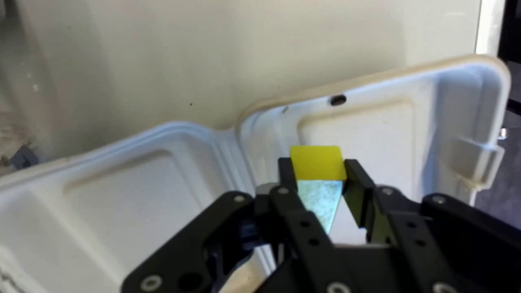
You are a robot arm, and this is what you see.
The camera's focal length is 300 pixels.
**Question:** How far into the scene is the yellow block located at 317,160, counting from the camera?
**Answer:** 0.165 m

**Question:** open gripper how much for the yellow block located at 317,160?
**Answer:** 0.028 m

